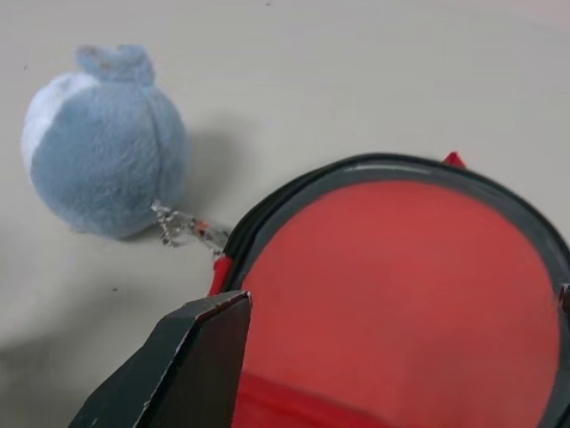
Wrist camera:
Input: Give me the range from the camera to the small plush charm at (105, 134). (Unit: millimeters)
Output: It's 199 mm away.
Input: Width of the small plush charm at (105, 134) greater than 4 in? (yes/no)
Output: No
